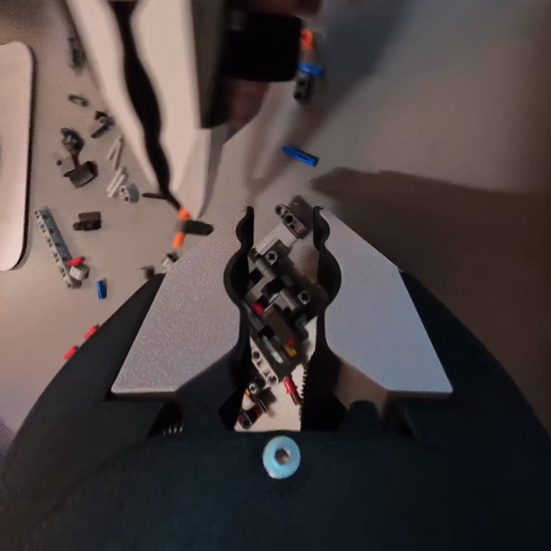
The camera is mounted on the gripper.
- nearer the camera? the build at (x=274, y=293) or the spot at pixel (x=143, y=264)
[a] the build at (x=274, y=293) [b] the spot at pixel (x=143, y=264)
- a
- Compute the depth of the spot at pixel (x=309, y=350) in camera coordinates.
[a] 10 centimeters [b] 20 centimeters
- b
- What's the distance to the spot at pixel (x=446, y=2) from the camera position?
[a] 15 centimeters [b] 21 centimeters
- a
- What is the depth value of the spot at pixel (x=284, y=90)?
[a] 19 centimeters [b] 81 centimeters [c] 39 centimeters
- a
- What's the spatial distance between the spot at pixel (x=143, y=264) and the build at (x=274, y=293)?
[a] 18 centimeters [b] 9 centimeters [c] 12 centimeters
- c
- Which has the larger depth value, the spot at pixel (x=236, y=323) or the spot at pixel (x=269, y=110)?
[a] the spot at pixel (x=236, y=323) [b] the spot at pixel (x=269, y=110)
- b
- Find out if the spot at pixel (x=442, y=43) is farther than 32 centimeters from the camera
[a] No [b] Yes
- a
